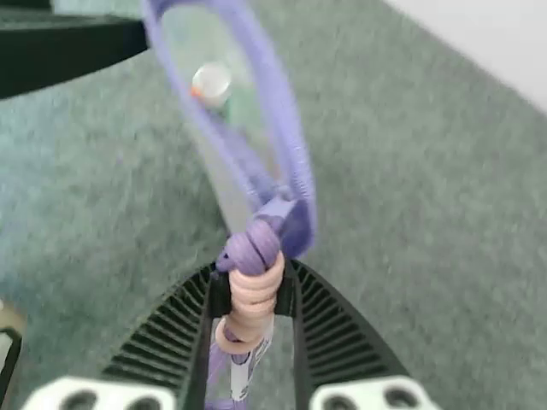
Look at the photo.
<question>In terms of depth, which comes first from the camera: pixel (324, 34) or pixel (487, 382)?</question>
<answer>pixel (487, 382)</answer>
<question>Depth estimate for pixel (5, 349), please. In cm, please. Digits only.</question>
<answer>27.8</answer>
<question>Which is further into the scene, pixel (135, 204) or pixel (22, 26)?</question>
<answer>pixel (135, 204)</answer>
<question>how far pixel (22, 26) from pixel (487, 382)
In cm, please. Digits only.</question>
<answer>40.0</answer>
